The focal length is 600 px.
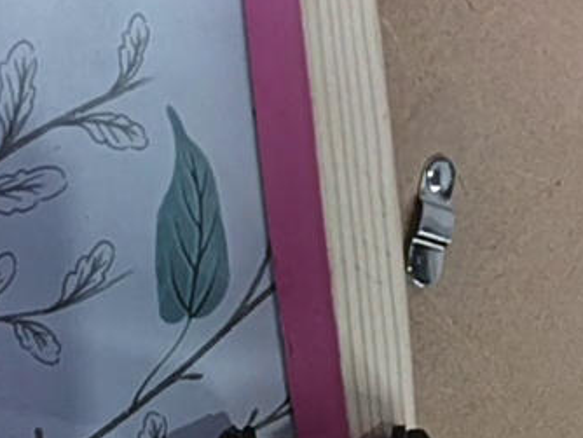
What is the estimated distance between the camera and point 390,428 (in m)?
0.100

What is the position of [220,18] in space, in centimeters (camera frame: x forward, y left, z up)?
(9.7, 1.2, 3.4)

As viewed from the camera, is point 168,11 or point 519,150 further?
point 519,150

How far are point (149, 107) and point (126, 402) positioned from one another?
0.049 m

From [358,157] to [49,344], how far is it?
0.057m

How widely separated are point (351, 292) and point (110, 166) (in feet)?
0.140

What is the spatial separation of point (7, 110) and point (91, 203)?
20 mm

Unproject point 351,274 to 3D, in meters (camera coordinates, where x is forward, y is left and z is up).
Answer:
(0.093, -0.009, -0.009)

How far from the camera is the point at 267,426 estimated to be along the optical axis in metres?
0.109

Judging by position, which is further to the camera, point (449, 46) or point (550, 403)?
point (550, 403)

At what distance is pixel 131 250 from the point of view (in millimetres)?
94

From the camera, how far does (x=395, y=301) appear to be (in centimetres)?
9.6

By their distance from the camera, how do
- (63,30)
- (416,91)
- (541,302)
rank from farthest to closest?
1. (541,302)
2. (416,91)
3. (63,30)

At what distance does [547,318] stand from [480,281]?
0.026 metres

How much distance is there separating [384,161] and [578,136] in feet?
0.224

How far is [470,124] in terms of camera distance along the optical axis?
11.5 centimetres

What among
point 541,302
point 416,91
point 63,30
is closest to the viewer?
point 63,30

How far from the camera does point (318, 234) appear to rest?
0.304ft

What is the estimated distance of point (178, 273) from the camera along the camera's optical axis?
0.098 meters

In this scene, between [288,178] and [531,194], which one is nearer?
[288,178]

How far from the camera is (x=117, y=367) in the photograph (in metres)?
0.094

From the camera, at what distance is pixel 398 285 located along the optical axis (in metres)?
0.096

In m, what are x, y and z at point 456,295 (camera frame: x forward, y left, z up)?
(0.117, -0.033, -0.016)
